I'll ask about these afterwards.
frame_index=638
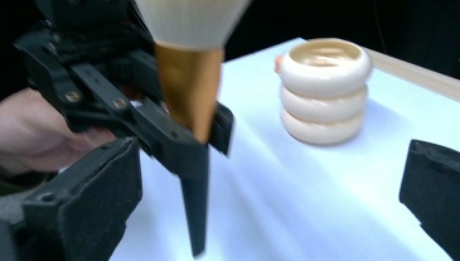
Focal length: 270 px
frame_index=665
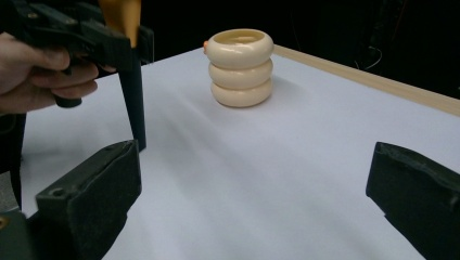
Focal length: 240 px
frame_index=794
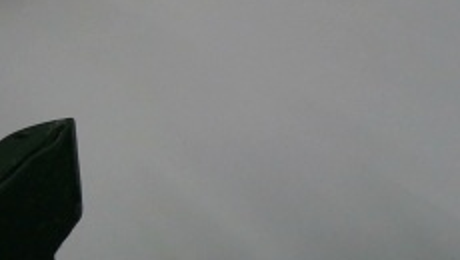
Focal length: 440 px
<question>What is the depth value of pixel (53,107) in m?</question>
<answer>0.249</answer>
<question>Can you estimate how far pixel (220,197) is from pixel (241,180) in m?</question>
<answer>0.012</answer>
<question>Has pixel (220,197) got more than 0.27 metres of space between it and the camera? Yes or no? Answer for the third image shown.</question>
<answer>No.</answer>
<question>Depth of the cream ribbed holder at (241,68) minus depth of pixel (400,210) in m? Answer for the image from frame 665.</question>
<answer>0.261</answer>
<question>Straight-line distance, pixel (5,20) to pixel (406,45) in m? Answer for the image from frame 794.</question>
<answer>0.284</answer>
